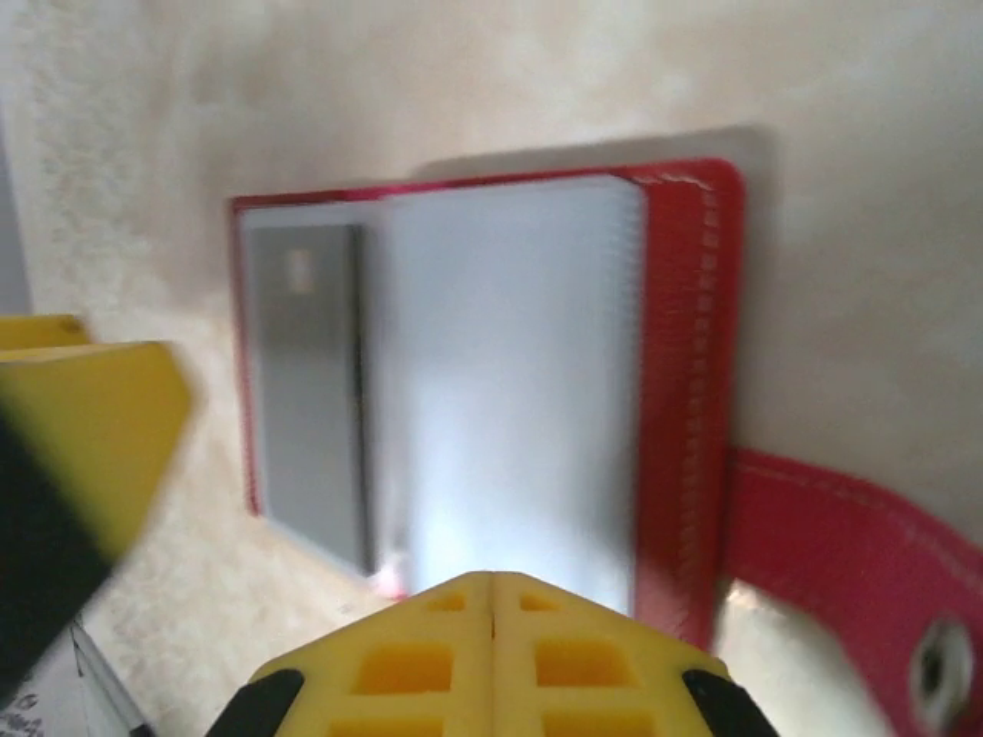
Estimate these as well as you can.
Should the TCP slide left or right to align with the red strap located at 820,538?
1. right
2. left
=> 1. right
